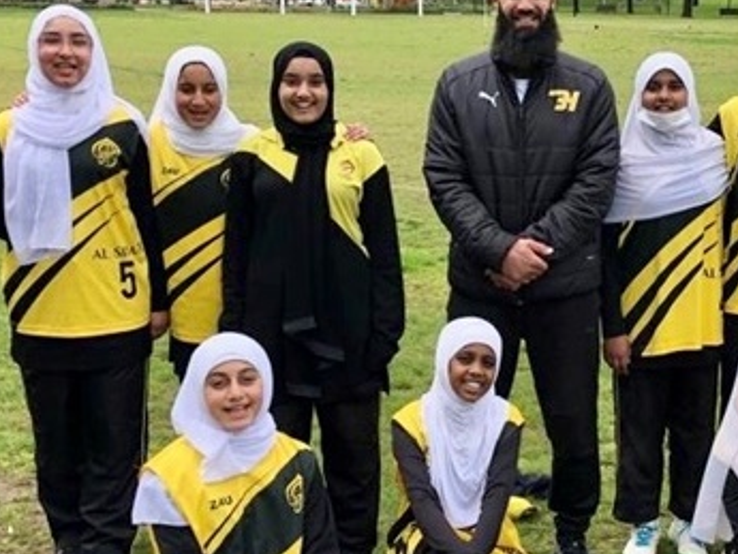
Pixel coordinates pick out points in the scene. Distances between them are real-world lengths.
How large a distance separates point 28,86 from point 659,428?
2.65 metres

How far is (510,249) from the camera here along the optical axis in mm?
4421

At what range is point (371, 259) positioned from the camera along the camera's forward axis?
182 inches

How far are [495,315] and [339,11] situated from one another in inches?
2641

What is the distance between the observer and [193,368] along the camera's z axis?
3.83 meters

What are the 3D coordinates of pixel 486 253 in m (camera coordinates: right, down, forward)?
(0.41, -0.08, 4.46)

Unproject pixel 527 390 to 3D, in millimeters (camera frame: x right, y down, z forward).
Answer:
(908, 651, 7367)

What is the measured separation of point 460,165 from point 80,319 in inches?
56.6

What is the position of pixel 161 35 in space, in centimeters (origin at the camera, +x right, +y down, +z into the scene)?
(-604, -715, 3945)

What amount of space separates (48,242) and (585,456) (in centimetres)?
204

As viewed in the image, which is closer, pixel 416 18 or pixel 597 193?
pixel 597 193

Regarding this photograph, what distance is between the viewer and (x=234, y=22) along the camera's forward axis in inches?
2069

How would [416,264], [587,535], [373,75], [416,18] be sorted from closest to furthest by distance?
[587,535]
[416,264]
[373,75]
[416,18]

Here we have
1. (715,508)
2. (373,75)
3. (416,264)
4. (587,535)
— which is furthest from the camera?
(373,75)

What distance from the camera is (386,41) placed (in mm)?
37369

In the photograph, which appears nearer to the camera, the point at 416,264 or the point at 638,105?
the point at 638,105

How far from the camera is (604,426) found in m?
6.66

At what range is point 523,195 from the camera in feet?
15.0

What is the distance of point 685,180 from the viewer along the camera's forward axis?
183 inches

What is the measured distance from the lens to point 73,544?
197 inches

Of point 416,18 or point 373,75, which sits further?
point 416,18

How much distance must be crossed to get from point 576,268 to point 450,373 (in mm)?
698

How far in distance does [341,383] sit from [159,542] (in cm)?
109
